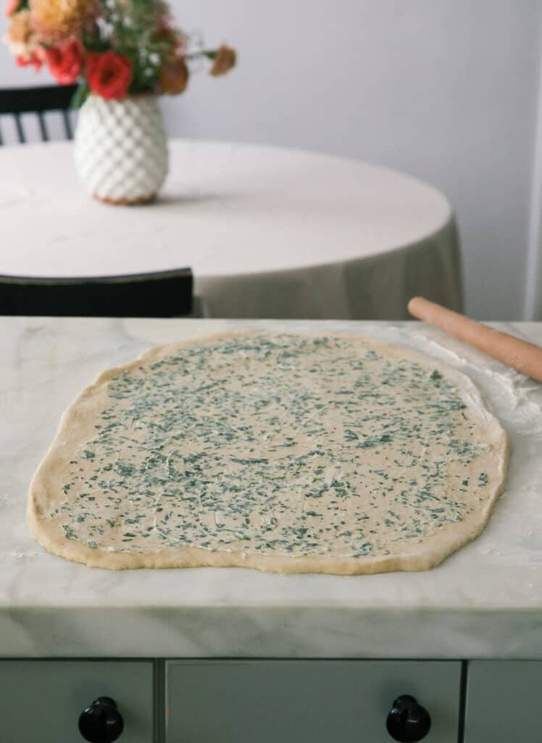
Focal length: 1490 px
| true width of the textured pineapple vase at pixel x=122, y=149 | 0.2 metres |
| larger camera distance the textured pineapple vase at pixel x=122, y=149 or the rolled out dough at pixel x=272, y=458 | the textured pineapple vase |
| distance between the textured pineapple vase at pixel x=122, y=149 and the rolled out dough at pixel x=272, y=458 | 1.1 metres |
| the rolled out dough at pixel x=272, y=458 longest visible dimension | 0.5 metres |
